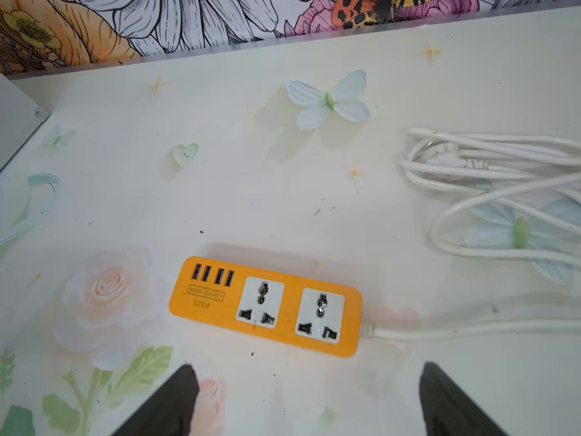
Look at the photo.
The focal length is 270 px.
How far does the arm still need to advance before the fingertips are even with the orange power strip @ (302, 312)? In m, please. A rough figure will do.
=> 0.10 m
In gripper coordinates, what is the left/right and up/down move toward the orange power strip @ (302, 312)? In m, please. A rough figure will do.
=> left 0.01 m, down 0.07 m
